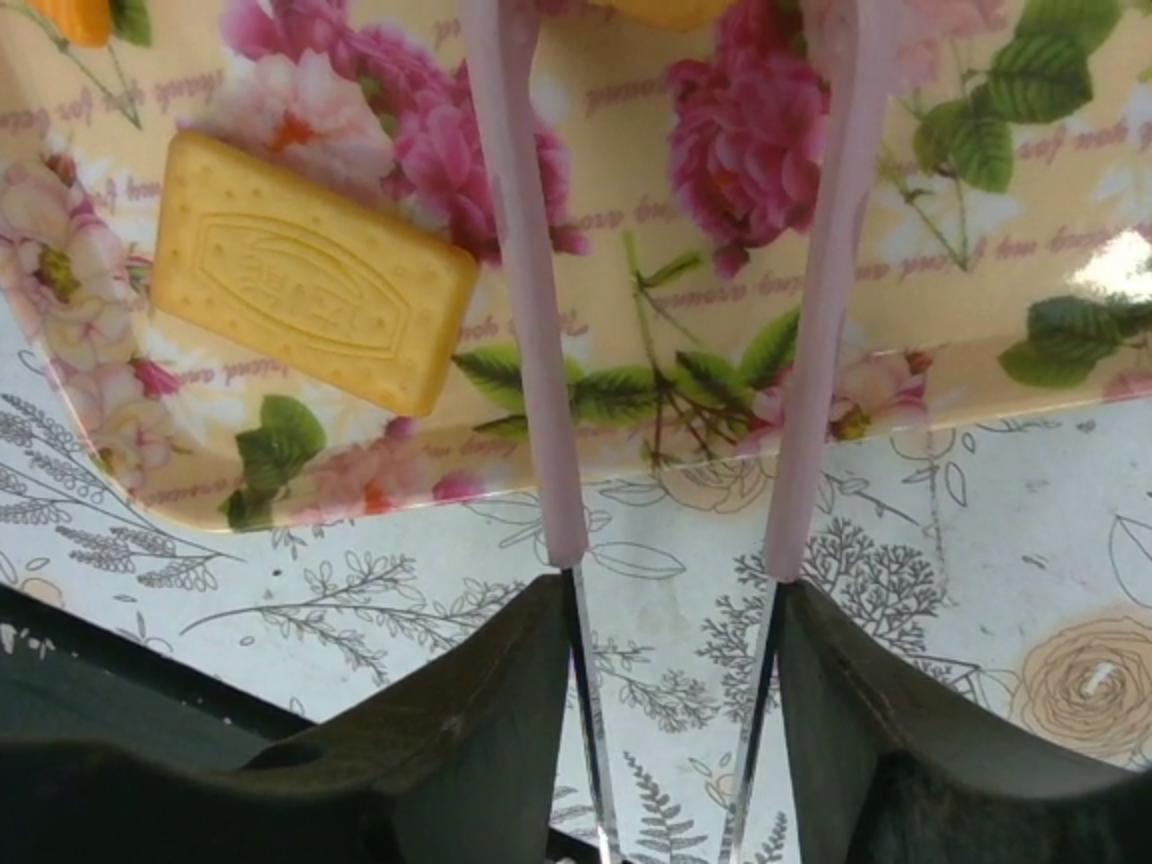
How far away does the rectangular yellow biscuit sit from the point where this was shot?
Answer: around 15.6 centimetres
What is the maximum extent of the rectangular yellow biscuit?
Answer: around 5.6 centimetres
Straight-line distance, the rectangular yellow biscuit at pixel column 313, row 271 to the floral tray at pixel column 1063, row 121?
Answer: around 13.4 centimetres
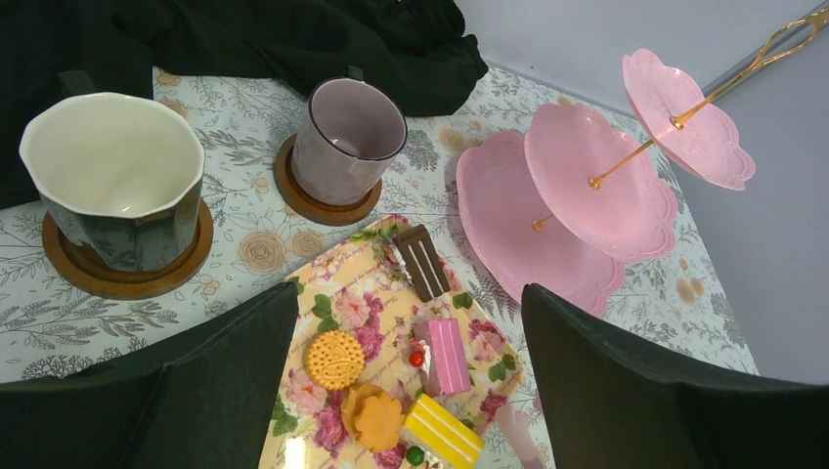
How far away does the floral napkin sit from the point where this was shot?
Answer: around 37.9 centimetres
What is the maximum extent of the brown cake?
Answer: around 7.1 centimetres
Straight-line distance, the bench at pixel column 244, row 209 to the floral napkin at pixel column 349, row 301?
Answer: around 12.5 centimetres
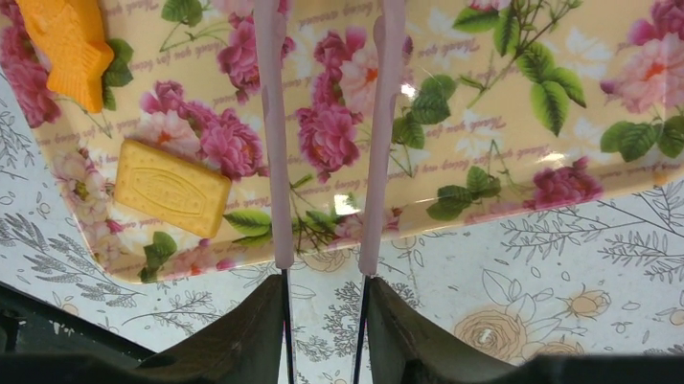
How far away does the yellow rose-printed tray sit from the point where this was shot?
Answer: around 18.6 centimetres
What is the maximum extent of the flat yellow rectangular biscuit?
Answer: around 5.7 centimetres
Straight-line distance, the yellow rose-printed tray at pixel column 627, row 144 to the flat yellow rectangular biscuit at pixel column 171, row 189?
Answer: around 21.5 centimetres
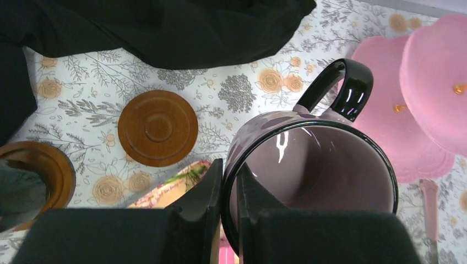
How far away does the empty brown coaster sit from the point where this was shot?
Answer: around 33.4 centimetres
